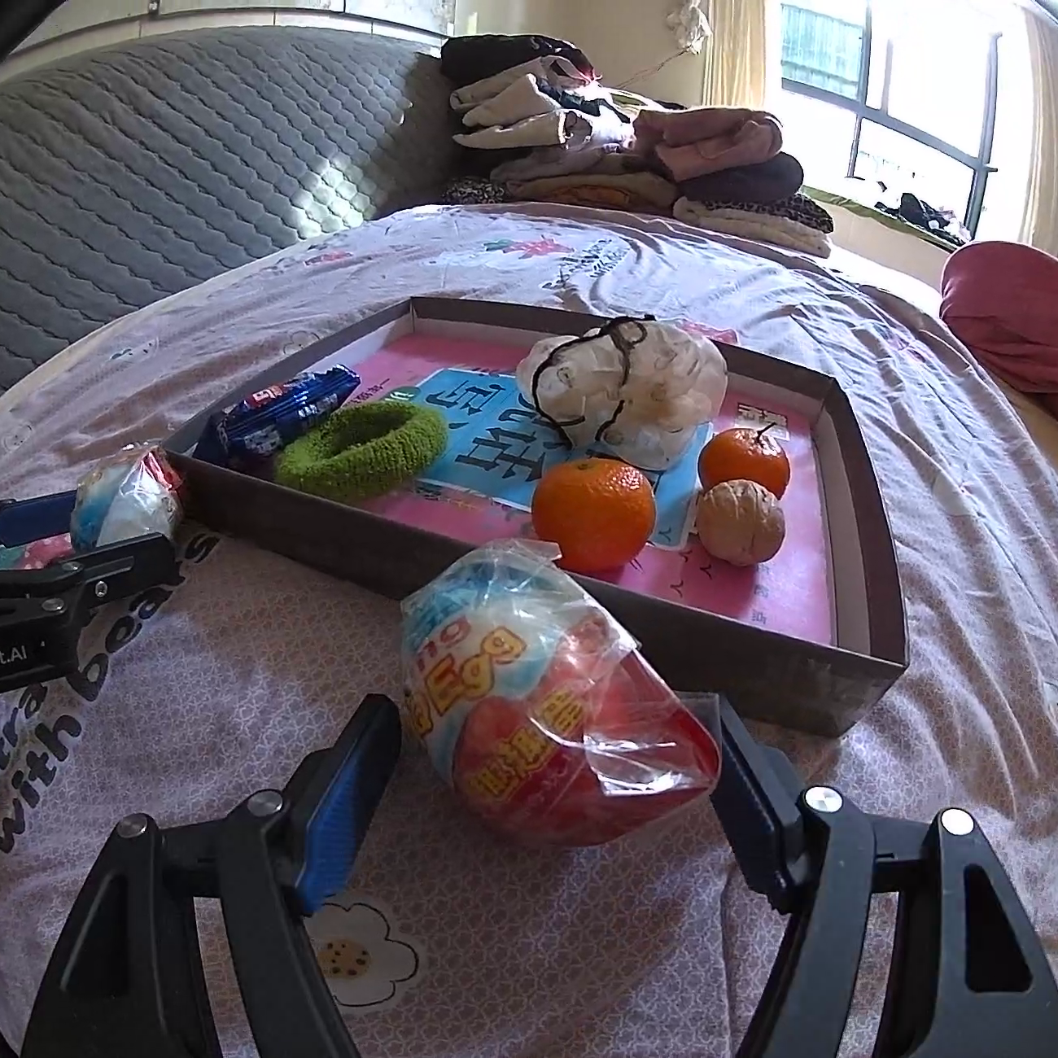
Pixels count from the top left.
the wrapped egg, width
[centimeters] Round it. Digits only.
4
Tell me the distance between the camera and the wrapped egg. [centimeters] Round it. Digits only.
8
